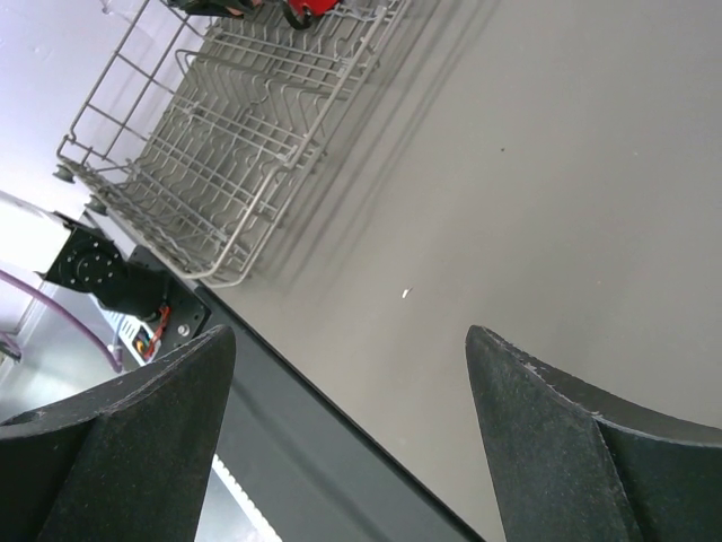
Question: What's the camera's distance to point (x=465, y=425) (cm)? Leave out the unit.
Answer: 33.7

Question: What's the camera's distance to point (x=75, y=329) (cm)? Leave out the unit.
Answer: 66.3

Question: What's the camera's distance to point (x=108, y=469) (cm)? Leave out the unit.
Answer: 7.3

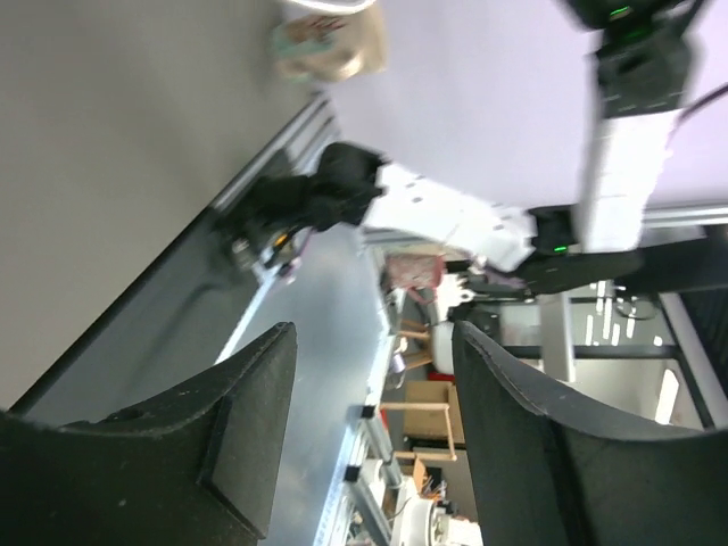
Question: What's the camera's distance to point (x=592, y=413) (cm)? Leave out the unit.
Answer: 7.2

Question: What's the camera's distance to point (x=423, y=423) (cm)? Leave out the unit.
Answer: 398.2

Question: What's the camera's distance to point (x=378, y=349) (cm)? Leave out the unit.
Answer: 97.3

